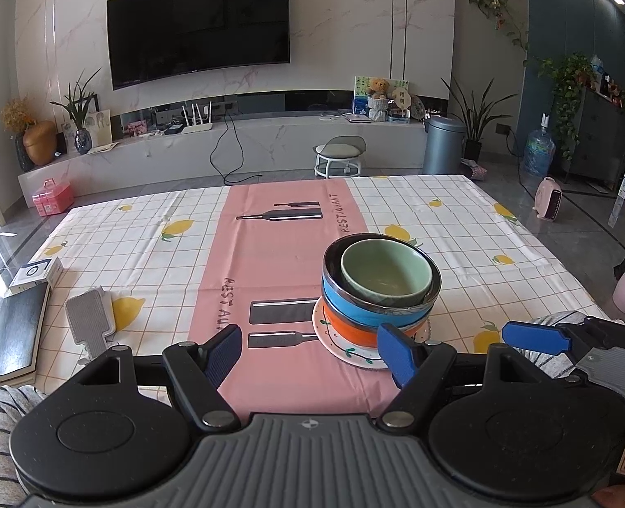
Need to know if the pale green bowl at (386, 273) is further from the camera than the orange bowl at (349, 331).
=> Yes.
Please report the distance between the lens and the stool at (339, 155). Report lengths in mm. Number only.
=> 1588
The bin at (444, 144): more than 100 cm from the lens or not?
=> Yes.
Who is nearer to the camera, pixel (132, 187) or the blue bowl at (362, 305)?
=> blue bowl at (362, 305)
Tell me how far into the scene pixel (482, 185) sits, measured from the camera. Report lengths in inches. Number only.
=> 71.3
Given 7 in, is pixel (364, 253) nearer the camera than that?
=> No.
